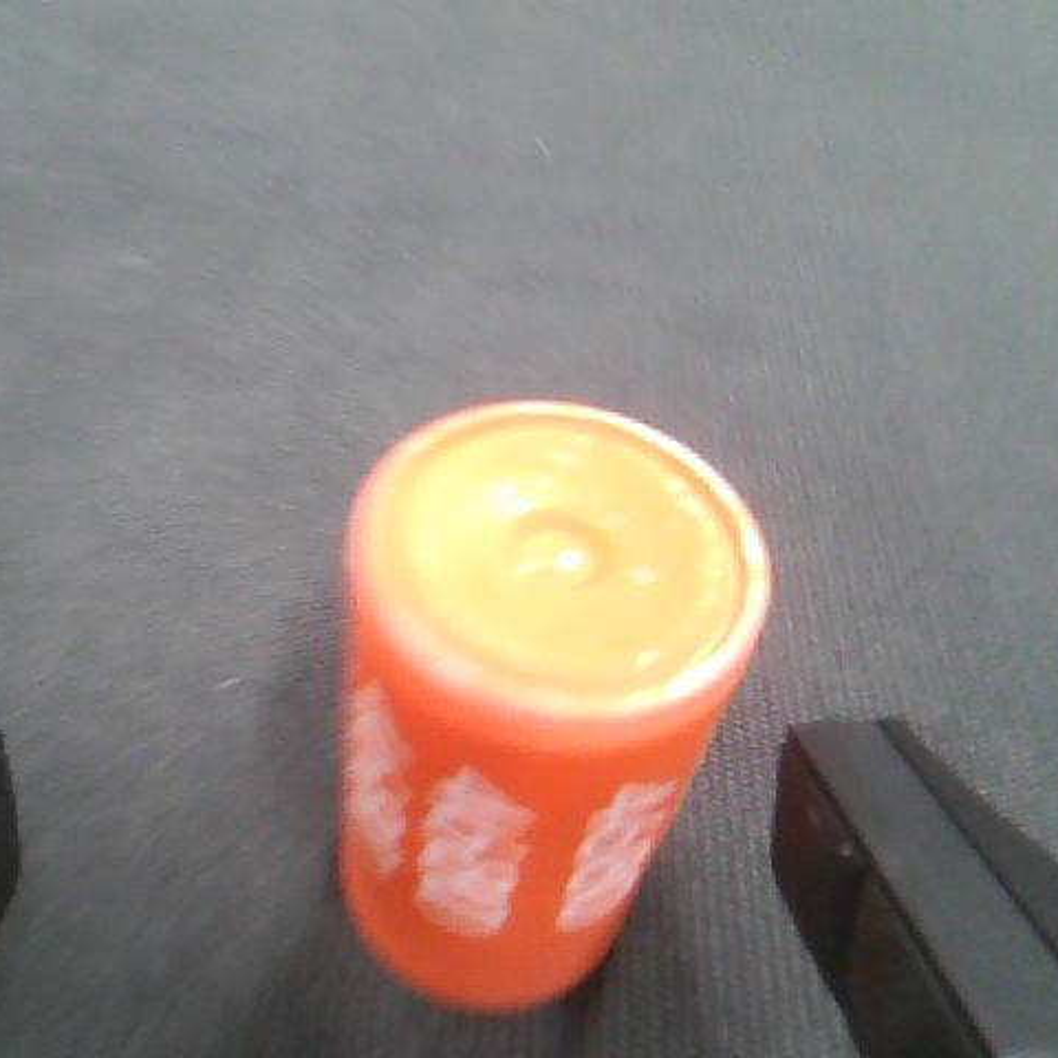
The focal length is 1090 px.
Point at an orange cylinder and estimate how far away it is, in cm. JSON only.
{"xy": [534, 708], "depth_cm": 10.8}
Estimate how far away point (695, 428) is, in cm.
23.8
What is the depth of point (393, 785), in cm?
12.6
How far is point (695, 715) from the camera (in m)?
0.111
